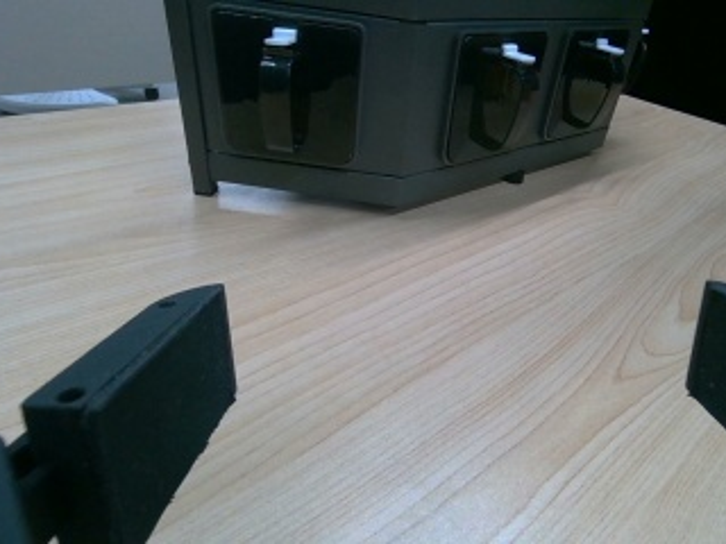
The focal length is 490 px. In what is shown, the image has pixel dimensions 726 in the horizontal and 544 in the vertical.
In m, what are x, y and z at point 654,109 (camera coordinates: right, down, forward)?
(0.399, -0.223, 0.638)

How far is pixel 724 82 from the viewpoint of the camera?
0.805m

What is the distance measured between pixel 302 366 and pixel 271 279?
2.52 inches

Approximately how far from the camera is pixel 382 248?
0.929 ft

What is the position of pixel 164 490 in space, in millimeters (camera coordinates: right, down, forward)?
(-28, 32, 73)

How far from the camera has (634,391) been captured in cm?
19.7

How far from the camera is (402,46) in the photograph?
25.3cm

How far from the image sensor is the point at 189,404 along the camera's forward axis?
8.0cm

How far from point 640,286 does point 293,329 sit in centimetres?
19.3

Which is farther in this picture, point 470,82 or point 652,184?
point 652,184

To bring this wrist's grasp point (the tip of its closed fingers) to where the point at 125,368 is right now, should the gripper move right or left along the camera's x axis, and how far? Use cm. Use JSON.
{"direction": "left", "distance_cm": 5.1}

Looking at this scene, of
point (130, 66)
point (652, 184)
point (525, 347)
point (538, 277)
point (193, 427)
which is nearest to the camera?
point (193, 427)

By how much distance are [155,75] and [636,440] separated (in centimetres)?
160.9

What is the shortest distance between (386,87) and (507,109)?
0.078m

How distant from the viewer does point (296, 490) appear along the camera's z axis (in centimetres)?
15.5

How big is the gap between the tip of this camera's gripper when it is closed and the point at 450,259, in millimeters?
167

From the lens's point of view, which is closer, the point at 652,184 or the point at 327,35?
the point at 327,35

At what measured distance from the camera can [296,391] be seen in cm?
19.0

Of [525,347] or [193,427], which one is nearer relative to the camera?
[193,427]

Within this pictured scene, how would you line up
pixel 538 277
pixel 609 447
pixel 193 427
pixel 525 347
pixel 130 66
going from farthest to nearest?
pixel 130 66 → pixel 538 277 → pixel 525 347 → pixel 609 447 → pixel 193 427

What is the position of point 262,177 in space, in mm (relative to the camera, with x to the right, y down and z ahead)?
(-62, -58, 312)

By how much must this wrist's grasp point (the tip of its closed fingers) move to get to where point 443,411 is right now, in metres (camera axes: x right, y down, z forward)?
(0.010, 0.045, 0.072)

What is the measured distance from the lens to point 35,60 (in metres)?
1.325

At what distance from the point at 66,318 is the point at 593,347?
0.231 meters

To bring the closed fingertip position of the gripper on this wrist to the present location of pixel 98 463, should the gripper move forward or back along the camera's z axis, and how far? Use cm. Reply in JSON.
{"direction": "back", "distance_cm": 5.2}

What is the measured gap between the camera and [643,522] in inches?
5.84

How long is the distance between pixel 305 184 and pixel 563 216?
178 millimetres
